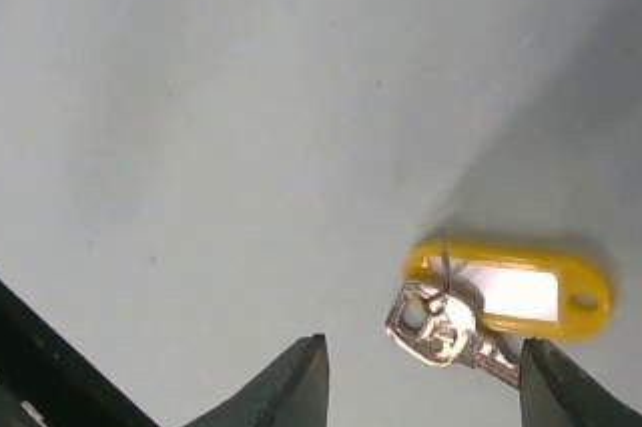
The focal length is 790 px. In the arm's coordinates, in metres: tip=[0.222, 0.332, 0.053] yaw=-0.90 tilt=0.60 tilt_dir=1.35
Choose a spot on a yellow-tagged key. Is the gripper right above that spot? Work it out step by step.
Yellow-tagged key: pixel (548, 295)
Going straight down, the gripper lands at: (488, 274)
Error right in the picture ≈ 0.015 m
Error up in the picture ≈ -0.003 m
Picture right, in the arm's axes = (cos(yaw), sin(yaw)) = (cos(-0.90), sin(-0.90)) = (0.622, -0.783)
Picture up, in the arm's axes = (-sin(yaw), cos(yaw)) = (0.783, 0.622)
Move = error right * picture right + error up * picture up = 0.015 * (0.622, -0.783) + (-0.003) * (0.783, 0.622) = (0.007, -0.014) m
Goal = tip + move = (0.222, 0.332) + (0.007, -0.014) = (0.229, 0.318) m
Distance to move = sqrt(0.007^2 + (-0.014)^2) = 0.016 m
Lined up (within 0.02 m)? 0.016 < 0.02, so yes
